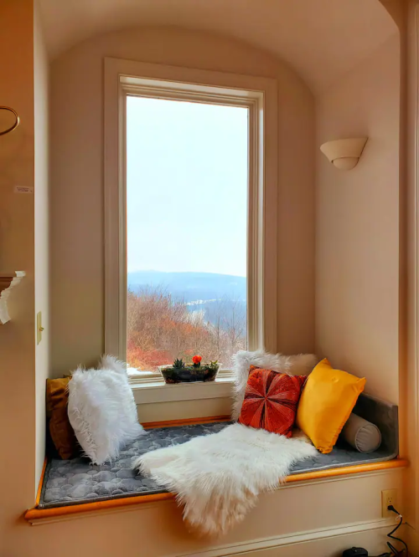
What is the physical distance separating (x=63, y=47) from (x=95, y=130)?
1.31 feet

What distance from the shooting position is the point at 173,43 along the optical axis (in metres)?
2.29

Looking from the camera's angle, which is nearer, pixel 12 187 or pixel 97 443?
pixel 12 187

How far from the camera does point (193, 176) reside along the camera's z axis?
2.45 m

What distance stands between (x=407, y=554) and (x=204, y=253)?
1.74 metres

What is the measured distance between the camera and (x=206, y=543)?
1.69 m

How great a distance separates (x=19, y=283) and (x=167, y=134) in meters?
1.26

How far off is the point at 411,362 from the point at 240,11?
1863 millimetres

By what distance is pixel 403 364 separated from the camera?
76.0 inches

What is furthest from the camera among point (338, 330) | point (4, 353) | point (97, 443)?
point (338, 330)

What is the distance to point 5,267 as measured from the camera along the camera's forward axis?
1.55 m

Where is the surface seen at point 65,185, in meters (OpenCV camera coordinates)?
(-0.72, -0.47, 2.17)

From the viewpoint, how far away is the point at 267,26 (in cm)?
222

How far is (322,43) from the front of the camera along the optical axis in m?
2.20

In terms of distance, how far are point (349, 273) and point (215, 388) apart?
3.13ft

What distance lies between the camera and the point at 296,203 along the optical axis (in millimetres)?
2539

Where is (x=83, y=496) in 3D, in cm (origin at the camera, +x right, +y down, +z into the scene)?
(-47, 81, 160)

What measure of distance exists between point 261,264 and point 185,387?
81 cm

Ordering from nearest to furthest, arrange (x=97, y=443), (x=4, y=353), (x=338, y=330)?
(x=4, y=353) < (x=97, y=443) < (x=338, y=330)

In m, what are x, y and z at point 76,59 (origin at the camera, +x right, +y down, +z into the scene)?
(-0.67, -1.10, 2.16)

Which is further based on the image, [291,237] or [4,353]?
[291,237]

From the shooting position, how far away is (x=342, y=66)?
7.38 feet

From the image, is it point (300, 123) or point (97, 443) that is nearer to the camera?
point (97, 443)
